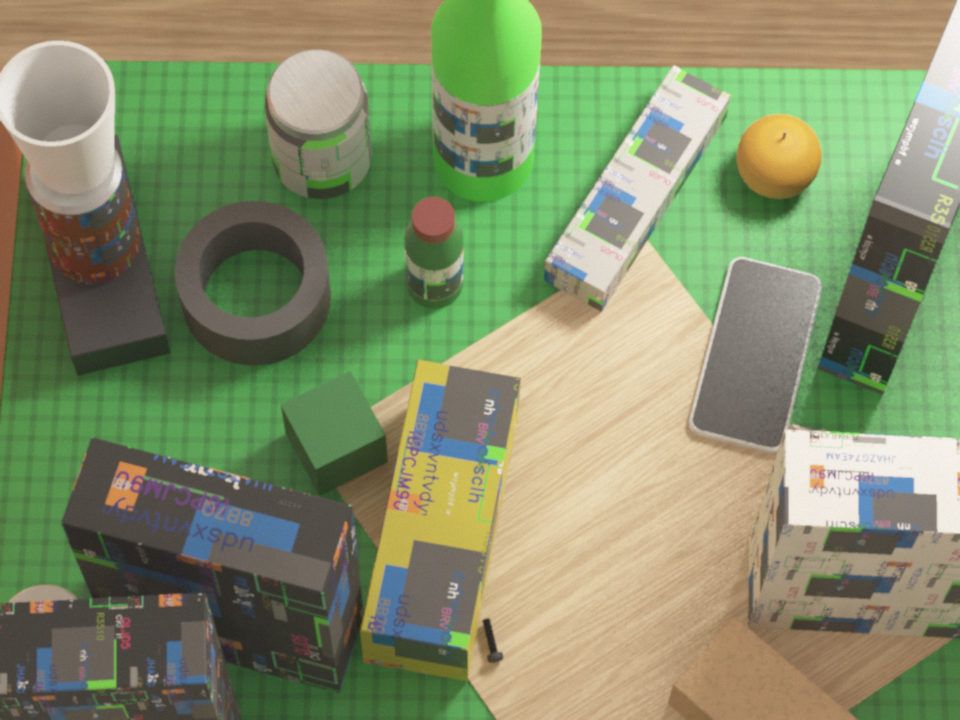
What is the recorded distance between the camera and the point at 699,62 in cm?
286.9

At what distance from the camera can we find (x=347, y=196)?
6.371 feet

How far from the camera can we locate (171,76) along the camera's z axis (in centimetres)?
198.1

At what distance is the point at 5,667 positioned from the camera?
1498mm

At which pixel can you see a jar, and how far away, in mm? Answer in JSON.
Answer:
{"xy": [318, 124], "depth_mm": 1846}

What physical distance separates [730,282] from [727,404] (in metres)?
0.097

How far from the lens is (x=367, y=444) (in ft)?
5.921

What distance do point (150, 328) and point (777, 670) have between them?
19.99 inches

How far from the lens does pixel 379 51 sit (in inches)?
113.03

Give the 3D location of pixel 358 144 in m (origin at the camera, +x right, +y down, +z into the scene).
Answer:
(-0.089, -0.157, 1.886)

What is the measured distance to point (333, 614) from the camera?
1652 millimetres

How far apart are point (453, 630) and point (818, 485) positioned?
27.3 cm

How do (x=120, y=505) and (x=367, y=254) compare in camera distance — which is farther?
(x=367, y=254)

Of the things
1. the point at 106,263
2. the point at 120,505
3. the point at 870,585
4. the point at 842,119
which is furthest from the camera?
the point at 842,119

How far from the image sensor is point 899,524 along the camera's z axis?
161.3cm

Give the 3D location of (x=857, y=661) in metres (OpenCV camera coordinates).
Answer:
(0.263, 0.210, 1.802)

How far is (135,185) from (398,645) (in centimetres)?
43.1

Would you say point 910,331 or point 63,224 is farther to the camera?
point 910,331

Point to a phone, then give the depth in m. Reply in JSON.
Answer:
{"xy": [755, 355], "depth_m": 1.883}
